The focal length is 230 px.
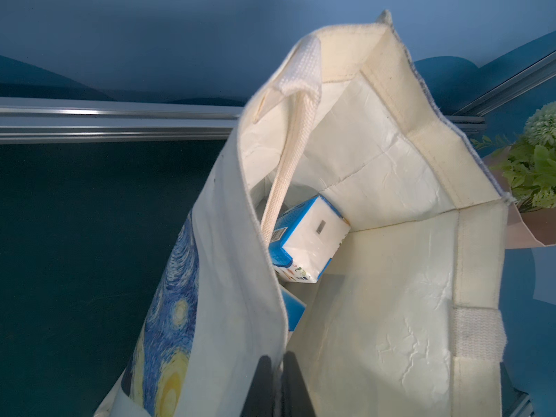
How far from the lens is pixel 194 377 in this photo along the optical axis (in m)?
0.134

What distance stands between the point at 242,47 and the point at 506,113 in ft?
2.117

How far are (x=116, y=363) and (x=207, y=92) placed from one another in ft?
1.145

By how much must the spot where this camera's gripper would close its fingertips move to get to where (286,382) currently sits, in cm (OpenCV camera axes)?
(0.3, 0.0, -1.9)

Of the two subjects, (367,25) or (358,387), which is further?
(358,387)

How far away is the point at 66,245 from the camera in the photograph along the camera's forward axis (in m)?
0.278

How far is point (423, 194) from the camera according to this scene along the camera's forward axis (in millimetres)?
207

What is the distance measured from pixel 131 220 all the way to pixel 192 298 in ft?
0.752

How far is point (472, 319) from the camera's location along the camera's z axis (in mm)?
186

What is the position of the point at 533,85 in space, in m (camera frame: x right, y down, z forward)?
(0.549, -0.248, 0.511)

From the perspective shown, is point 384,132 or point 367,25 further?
point 384,132

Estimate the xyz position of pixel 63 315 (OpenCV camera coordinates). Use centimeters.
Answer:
(-24.9, 11.7, 26.5)

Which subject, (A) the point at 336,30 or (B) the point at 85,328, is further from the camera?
(B) the point at 85,328

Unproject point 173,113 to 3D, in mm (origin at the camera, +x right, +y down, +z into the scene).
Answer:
(-137, -117, 309)

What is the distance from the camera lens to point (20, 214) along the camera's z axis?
26.7cm

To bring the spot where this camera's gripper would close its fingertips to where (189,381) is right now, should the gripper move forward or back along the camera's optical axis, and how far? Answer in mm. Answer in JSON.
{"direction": "forward", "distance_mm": 44}

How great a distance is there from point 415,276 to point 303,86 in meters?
0.206

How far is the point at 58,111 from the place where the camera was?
0.255 meters

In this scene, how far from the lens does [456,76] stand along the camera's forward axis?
18.40 inches

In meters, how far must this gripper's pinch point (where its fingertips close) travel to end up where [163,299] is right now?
0.118

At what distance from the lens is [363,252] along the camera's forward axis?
284 millimetres

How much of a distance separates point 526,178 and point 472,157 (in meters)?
0.330

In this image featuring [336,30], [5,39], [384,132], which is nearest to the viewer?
[336,30]

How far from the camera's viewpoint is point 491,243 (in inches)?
7.33

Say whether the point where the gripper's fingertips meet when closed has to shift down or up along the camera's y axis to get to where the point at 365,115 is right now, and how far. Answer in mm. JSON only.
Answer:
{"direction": "up", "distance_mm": 117}

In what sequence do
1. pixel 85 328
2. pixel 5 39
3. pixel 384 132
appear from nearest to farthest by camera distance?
1. pixel 384 132
2. pixel 5 39
3. pixel 85 328

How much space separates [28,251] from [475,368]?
456mm
